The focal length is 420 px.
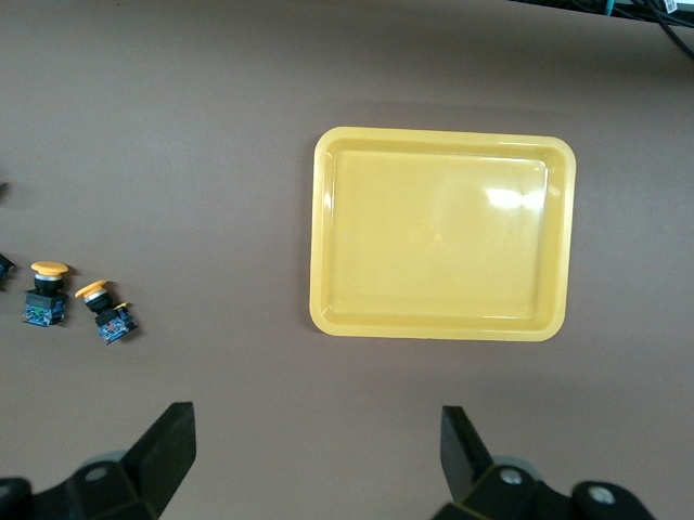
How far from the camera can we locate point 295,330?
56.8cm

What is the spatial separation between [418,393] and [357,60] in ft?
1.488

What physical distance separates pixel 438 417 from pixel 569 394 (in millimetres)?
185

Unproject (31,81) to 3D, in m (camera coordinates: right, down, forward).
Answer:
(-0.413, -0.234, 0.540)

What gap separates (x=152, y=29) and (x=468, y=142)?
433 millimetres

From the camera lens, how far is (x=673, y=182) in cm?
56.1

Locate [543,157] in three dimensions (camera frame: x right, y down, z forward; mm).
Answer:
(254, -137, 547)

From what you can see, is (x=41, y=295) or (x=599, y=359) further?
(x=599, y=359)

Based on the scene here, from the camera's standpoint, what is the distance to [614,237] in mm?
564

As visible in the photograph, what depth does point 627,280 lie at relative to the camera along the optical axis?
569 mm

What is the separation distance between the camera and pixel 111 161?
1.801 feet

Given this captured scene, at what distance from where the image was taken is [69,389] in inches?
22.46

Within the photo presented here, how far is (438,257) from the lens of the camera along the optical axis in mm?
562

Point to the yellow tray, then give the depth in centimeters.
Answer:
(439, 234), 56.0 centimeters

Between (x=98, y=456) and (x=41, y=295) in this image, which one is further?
(x=98, y=456)

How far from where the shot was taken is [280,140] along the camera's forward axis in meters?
0.550

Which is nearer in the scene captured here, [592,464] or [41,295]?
[41,295]

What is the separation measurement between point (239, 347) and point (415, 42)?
0.467 m
